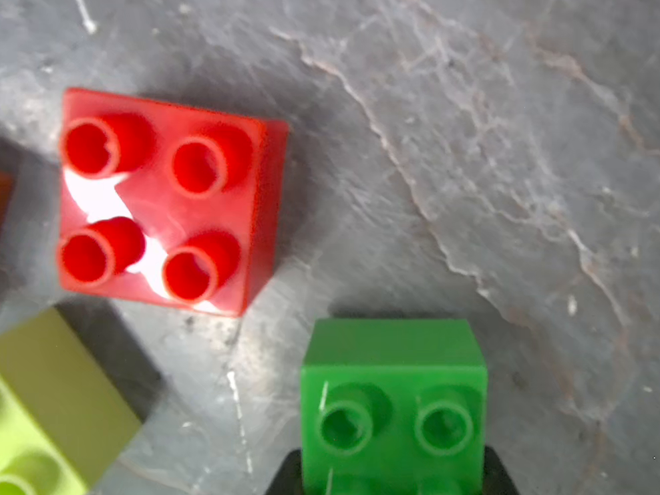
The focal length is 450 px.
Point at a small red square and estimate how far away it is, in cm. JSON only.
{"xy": [172, 173], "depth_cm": 6.8}
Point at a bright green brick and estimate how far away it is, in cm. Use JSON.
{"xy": [8, 435], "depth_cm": 8.1}
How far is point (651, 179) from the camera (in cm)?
9.2
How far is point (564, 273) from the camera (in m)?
0.095
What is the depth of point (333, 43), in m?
0.087
